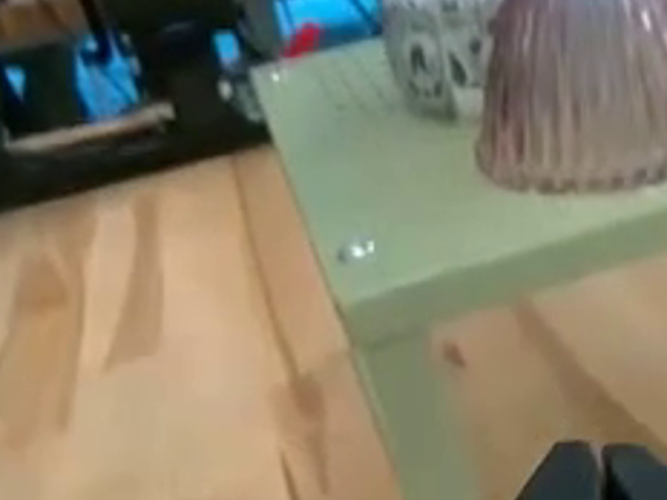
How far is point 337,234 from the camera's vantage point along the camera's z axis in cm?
23.7

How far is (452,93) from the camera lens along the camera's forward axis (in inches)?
10.95

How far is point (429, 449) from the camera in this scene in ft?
0.749

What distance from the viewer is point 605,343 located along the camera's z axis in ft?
1.320

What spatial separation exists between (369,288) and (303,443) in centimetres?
20.1

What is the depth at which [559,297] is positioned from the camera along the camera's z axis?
449 mm

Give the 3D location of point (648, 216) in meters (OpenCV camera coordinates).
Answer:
(0.072, -0.008, 0.207)

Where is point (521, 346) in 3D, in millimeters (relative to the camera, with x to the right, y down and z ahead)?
(86, 44, 418)

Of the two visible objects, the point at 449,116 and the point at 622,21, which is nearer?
the point at 622,21

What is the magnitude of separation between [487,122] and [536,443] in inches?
6.28

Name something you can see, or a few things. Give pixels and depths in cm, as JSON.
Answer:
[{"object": "table", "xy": [424, 239], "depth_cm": 22.1}]

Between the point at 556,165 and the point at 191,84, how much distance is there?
0.559m

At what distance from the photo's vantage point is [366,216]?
24.2 centimetres

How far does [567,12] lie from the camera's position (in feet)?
0.717

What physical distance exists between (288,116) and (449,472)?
0.150m

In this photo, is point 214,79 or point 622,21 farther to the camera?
point 214,79

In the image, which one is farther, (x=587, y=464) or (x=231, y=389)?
(x=231, y=389)

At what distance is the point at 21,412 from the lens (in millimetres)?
479
